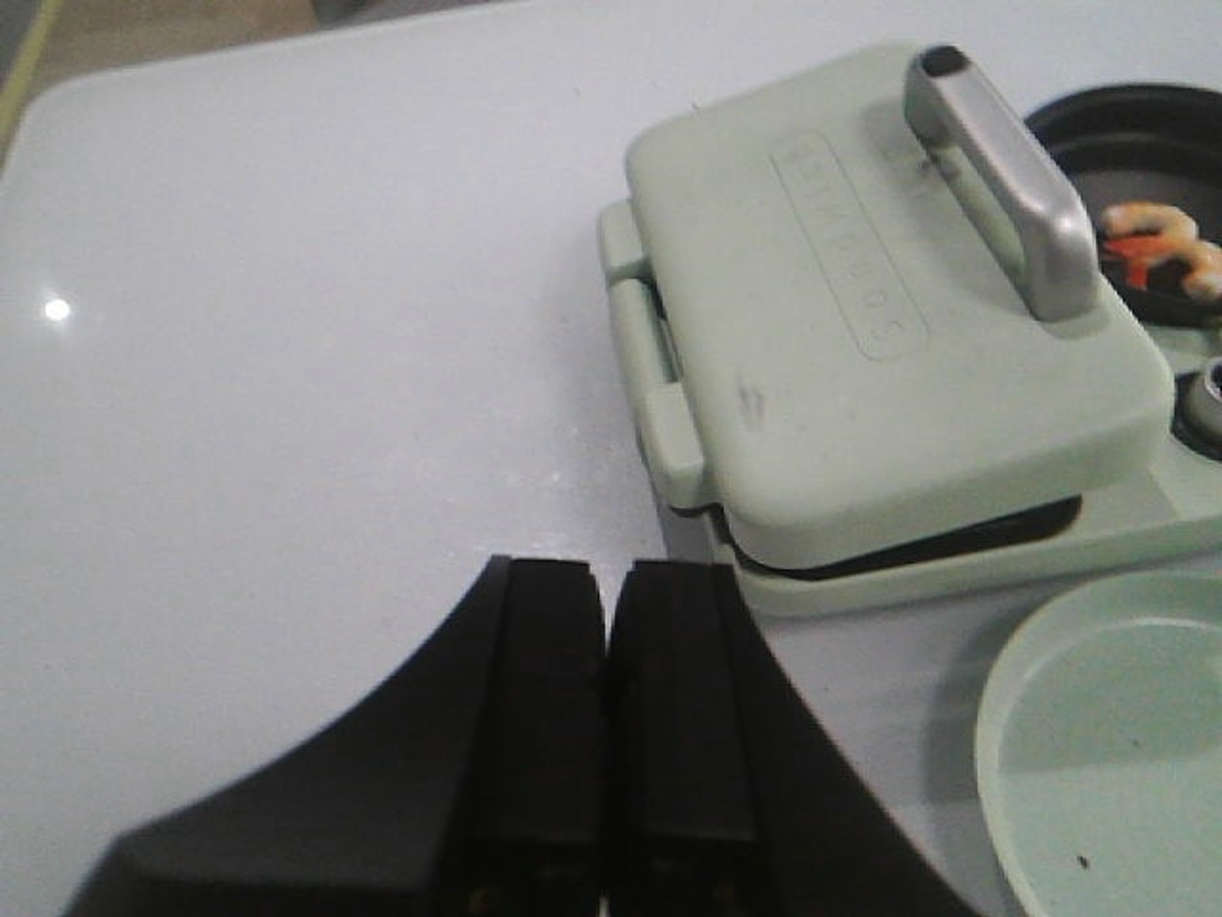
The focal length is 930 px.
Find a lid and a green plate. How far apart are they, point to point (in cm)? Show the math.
Lid: at (909, 358), depth ~ 35.5 cm
Green plate: at (1100, 707), depth ~ 37.4 cm
Gap in the image plane ~ 16.0 cm
Depth gap = 37.4 - 35.5 = 1.9 cm
Straight-line distance = sqrt(gap in the image plane**2 + depth gap**2) = sqrt(16.0**2 + 1.9**2) = 16.1 cm
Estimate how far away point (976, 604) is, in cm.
41.1
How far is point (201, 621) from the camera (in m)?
0.445
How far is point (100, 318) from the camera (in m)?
0.589
